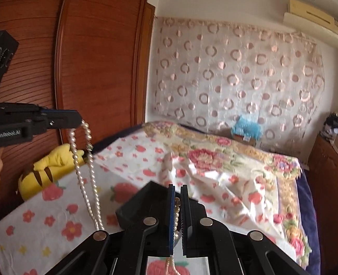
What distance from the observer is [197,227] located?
0.252 feet

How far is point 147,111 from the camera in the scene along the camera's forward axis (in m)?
2.507

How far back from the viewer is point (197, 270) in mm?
220

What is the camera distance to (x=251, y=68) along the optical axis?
63.87 inches

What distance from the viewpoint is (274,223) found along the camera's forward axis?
1.897 feet

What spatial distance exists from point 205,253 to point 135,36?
4.665ft

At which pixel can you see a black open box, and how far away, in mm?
(137,206), 341 mm

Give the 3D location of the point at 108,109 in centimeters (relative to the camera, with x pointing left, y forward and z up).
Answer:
(46.0, 114.6, 21.7)

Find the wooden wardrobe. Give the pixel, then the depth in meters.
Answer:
[95, 60], 0.890 meters

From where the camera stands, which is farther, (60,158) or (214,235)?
(60,158)

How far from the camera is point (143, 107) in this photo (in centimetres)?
244.2

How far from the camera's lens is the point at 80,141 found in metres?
0.973

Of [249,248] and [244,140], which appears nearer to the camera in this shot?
[249,248]

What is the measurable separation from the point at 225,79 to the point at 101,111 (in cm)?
149.1

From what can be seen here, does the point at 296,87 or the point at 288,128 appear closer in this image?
the point at 296,87

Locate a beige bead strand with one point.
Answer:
(175, 217)

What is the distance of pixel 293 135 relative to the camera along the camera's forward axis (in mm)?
1561

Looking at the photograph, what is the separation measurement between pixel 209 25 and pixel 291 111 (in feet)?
4.823

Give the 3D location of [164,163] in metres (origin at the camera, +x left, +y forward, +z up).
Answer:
(0.027, 1.011, -0.166)

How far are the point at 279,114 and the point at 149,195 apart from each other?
6.275ft
